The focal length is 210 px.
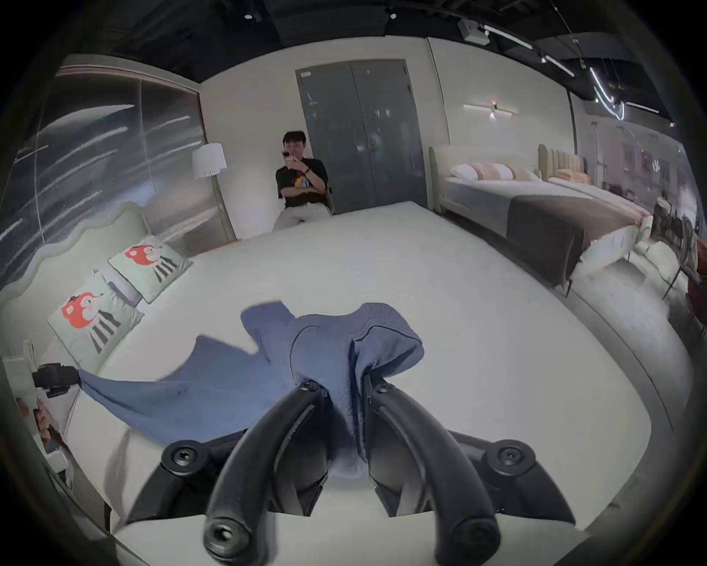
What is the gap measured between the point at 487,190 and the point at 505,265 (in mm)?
1576

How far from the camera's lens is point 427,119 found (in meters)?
2.128

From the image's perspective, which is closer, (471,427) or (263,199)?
(471,427)

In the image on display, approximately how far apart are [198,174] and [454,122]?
127.78 inches

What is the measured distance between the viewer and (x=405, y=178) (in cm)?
256.9

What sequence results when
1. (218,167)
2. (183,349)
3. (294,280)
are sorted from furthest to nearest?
1. (218,167)
2. (294,280)
3. (183,349)

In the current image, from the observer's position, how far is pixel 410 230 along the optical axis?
0.785m

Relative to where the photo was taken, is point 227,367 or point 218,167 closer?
point 227,367

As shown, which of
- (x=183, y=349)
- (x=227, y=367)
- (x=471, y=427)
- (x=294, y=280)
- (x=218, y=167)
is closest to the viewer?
(x=471, y=427)

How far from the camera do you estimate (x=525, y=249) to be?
3.955 ft

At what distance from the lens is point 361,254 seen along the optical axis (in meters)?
0.676

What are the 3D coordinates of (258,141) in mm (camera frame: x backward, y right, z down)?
(-2077, -1203, -1810)

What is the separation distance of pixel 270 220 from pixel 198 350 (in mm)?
2552

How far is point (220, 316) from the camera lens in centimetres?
50.9

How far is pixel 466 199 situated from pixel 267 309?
7.461 feet

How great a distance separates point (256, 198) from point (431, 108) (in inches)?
105.04

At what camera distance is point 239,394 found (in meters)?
0.262

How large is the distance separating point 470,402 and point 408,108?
310.6cm

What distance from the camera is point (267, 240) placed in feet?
3.499

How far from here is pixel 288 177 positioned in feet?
5.130

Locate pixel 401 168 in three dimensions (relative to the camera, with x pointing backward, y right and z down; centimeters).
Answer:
(-249.1, 64.3, -155.5)

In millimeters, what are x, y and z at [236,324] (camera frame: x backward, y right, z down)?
(-464, -291, 100)

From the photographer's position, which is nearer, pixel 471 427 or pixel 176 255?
pixel 471 427
